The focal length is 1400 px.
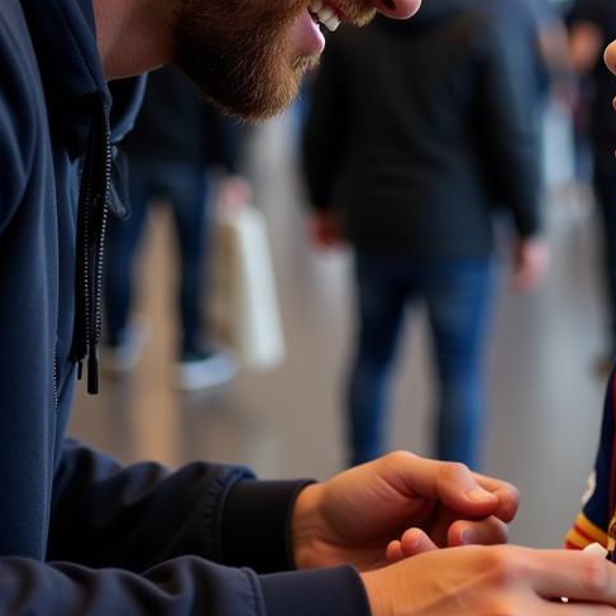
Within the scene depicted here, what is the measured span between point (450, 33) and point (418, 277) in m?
0.75

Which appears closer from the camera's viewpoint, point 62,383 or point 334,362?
point 62,383

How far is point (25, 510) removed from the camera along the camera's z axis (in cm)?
120

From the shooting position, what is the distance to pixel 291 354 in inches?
248

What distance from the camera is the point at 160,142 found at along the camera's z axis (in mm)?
5756

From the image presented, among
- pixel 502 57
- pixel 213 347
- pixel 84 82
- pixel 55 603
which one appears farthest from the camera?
pixel 213 347

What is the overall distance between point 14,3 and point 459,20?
315 centimetres

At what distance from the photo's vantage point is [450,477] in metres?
1.43

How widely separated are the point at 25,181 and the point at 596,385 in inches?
187

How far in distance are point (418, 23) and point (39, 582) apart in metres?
3.30

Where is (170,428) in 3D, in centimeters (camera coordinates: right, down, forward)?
(-50, 43, 519)

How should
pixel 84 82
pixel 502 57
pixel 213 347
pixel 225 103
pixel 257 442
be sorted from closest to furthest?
pixel 84 82 → pixel 225 103 → pixel 502 57 → pixel 257 442 → pixel 213 347

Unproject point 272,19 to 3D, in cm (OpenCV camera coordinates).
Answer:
(-4, -30, 144)

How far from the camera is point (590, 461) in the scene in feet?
14.8

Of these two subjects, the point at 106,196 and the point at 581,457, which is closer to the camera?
the point at 106,196

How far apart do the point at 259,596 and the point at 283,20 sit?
63cm

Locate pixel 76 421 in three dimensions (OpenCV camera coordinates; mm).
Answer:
(-833, 406, 5209)

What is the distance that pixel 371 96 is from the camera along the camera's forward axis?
429 cm

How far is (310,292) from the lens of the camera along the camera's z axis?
7634 mm

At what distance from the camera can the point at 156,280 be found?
786 centimetres

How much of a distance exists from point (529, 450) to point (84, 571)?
12.4 ft

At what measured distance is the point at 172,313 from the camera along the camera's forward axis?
275 inches
